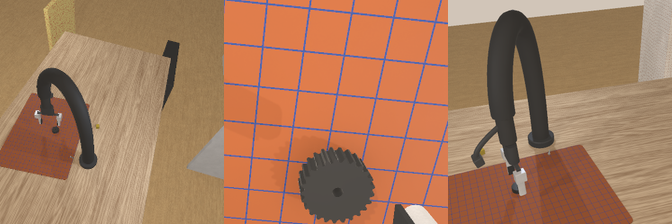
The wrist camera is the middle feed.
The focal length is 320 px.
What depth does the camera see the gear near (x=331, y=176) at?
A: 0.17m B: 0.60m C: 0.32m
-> A: 0.17m
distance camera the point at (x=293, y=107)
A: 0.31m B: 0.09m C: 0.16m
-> C: 0.16m
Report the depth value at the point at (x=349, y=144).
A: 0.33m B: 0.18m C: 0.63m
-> B: 0.18m
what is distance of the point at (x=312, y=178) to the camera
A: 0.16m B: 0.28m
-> A: 0.16m
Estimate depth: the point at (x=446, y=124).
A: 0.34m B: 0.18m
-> B: 0.18m
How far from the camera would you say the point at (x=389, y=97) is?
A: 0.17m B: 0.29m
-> A: 0.17m
